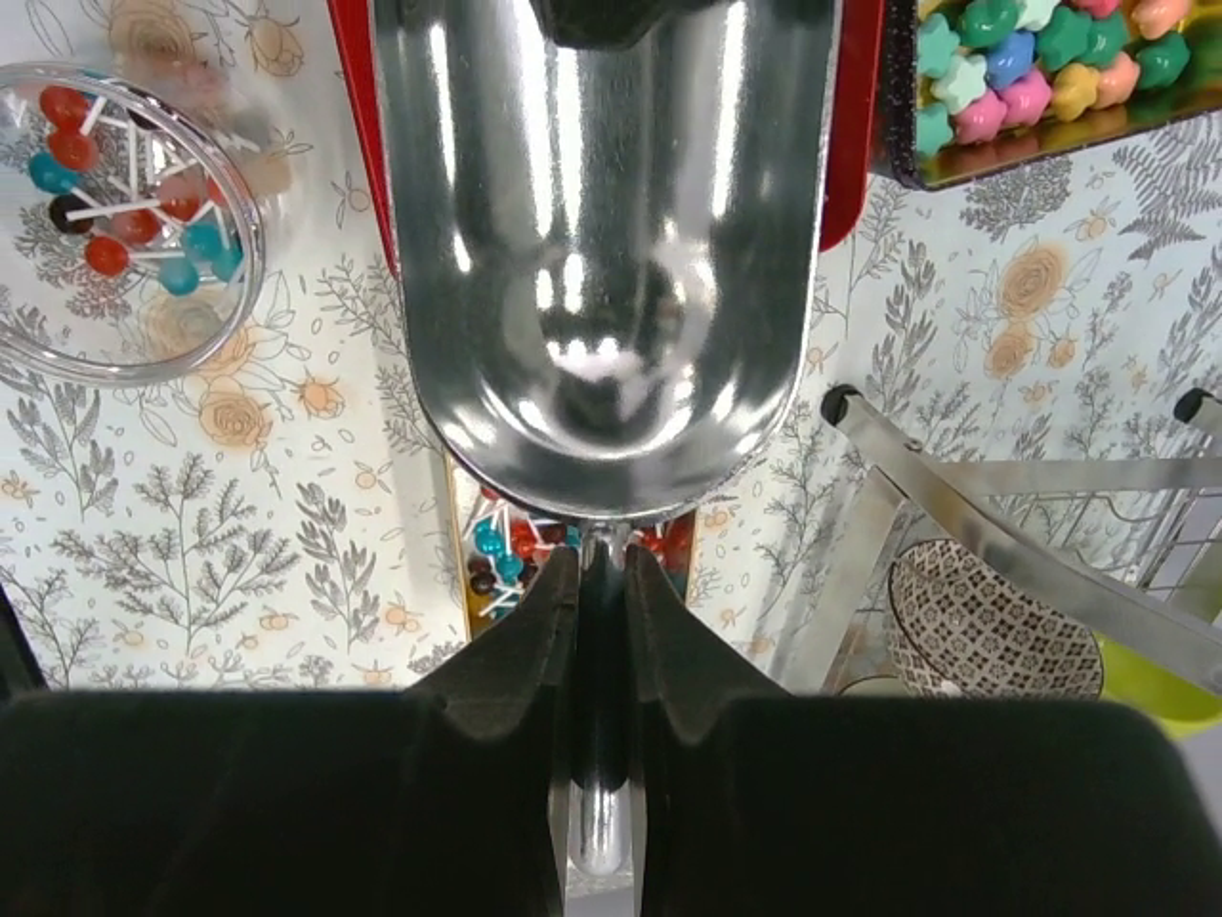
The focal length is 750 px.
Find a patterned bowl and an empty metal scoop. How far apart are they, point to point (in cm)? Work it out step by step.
Patterned bowl: at (993, 621), depth ≈ 44.5 cm
Empty metal scoop: at (594, 249), depth ≈ 10.4 cm
Difference across the image ≈ 26.1 cm
Depth difference = 44.5 − 10.4 = 34.1 cm
Distance = √(difference across the image² + depth difference²) = √(26.1² + 34.1²) = 42.9 cm
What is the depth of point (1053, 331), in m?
0.423
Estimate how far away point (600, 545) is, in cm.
12.0
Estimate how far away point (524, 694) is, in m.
0.079
